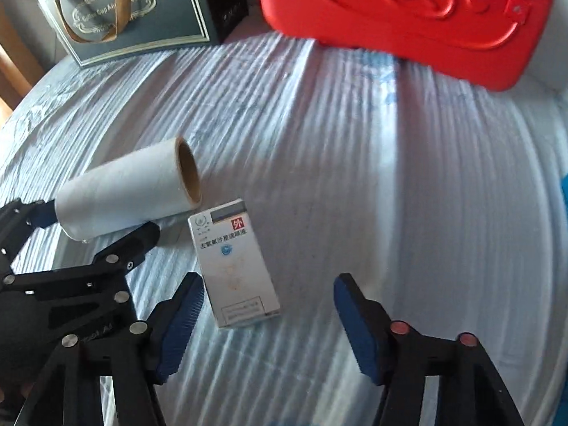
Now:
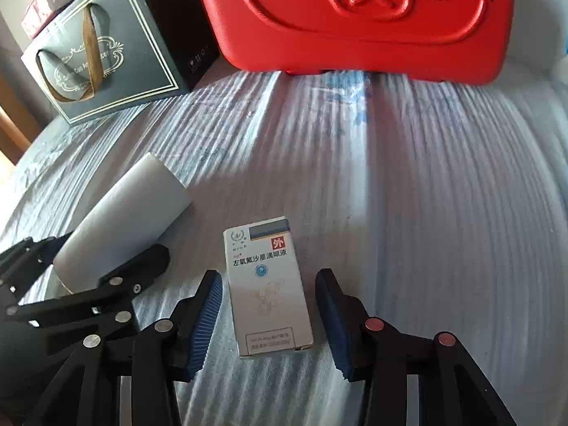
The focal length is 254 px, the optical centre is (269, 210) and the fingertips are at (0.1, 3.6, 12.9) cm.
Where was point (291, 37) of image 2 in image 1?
[337, 13]
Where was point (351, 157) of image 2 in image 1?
[381, 132]
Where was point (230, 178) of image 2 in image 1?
[267, 133]
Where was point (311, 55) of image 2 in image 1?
[351, 33]
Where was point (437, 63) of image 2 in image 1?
[464, 65]
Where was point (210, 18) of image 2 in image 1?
out of view
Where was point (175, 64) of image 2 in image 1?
[211, 16]
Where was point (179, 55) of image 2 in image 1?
[215, 7]
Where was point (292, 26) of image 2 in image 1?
[340, 3]
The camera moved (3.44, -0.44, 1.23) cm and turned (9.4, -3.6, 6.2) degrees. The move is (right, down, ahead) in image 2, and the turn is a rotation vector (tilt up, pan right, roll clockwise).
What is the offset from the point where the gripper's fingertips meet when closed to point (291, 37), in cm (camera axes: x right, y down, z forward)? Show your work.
Match in image 1: (337, 13)
Lens distortion: too large to triangulate
Depth ≈ 17.7 cm
Right of the camera ≈ 1.9 cm
Down from the camera ≈ -14.6 cm
Offset = (right, down, depth) - fingertips = (1.9, -14.6, 17.7) - (0.1, 3.6, 12.9) = (1.8, -18.2, 4.8) cm
Would closing now pinch that exact spot? no
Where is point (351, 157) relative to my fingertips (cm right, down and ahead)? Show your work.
Match in image 1: (381, 132)
Lens distortion: too large to triangulate
Depth ≈ 16.2 cm
Right of the camera ≈ 5.5 cm
Down from the camera ≈ -3.6 cm
Offset = (right, down, depth) - fingertips = (5.5, -3.6, 16.2) - (0.1, 3.6, 12.9) = (5.4, -7.2, 3.3) cm
Would closing now pinch that exact spot? no
